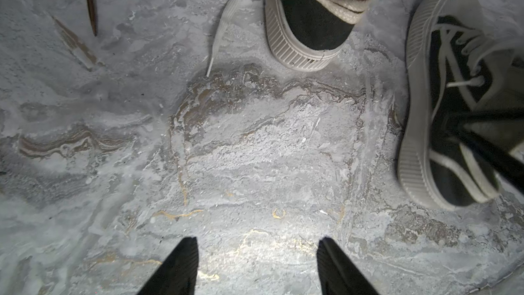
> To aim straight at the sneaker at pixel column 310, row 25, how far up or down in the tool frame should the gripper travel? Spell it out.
seventy-six millimetres up
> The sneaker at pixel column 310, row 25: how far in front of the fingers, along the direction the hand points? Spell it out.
one hundred forty-one millimetres
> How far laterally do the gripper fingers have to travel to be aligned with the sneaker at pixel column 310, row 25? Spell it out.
forty-four millimetres to the right
